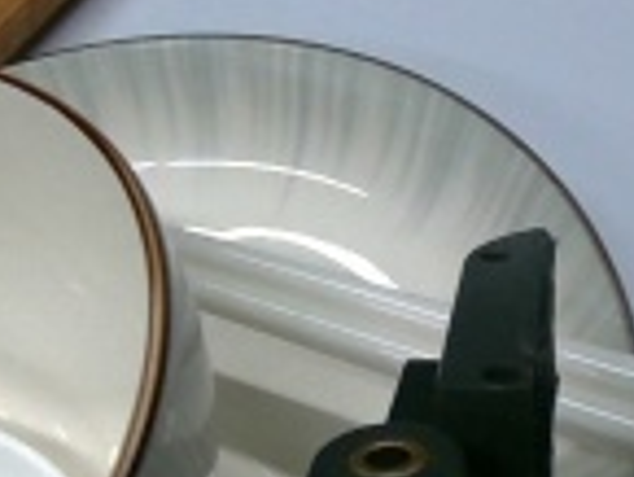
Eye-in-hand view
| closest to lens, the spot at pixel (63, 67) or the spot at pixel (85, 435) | The spot at pixel (85, 435) |
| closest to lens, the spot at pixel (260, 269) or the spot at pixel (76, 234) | The spot at pixel (76, 234) |
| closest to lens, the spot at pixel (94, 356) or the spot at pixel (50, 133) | The spot at pixel (50, 133) |
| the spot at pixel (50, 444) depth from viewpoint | 16.6 cm |
